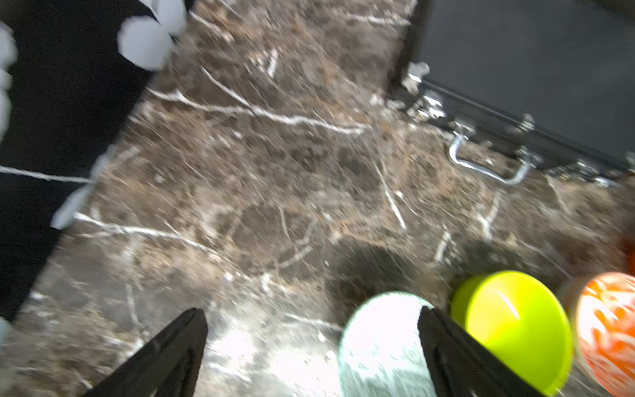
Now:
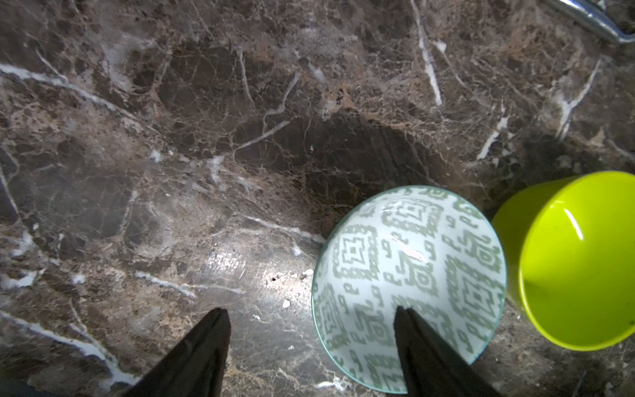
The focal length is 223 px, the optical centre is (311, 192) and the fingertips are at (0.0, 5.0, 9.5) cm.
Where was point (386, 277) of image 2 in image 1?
[387, 355]
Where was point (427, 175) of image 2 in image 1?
[404, 274]
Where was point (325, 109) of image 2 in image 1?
[333, 237]
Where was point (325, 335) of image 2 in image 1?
out of view
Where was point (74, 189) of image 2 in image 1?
[174, 303]
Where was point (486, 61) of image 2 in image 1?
[427, 199]
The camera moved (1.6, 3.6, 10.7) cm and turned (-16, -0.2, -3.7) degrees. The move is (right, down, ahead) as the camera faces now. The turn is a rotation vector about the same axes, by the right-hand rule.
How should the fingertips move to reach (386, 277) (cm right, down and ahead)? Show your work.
Match in image 1: (387, 355)
Lens distortion: small
Corrected for the turn = (387, 355) rotated by (16, 0.2, 3.7) degrees = (370, 278)
Shift in x = 370 - 386 = -16 px
Pixels from centre = 370 - 311 = 59 px
Depth = (focal length * move right - pixels from centre * move ahead) / shift = (223 * 1.6 - 59 * 10.7) / (-16) = (356.8 - 631.3) / (-16) = -274.5 / (-16) = 17.2 cm
Right of the camera ≈ 5.8 cm
Down from the camera ≈ 6.1 cm
Offset = (right, down, depth) - fingertips = (5.8, 6.1, 17.2) - (0.0, 5.0, 9.5) = (5.8, 1.1, 7.7) cm
If I closed now, would that point be between the fingertips? no
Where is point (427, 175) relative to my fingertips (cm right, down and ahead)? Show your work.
Match in image 1: (404, 274)
Lens distortion: small, but non-square pixels can throw off triangulation
Depth by eye ≈ 18.1 cm
Right of the camera = (x - centre x) * depth / focal length = (427 - 311) * 18.1 / 223 = 9.4 cm
Down from the camera = (y - centre y) * depth / focal length = (175 - 192) * 18.1 / 223 = -1.4 cm
Offset = (right, down, depth) - fingertips = (9.4, -1.4, 18.1) - (0.0, 5.0, 9.5) = (9.4, -6.4, 8.6) cm
If I closed now, would that point be between the fingertips? no
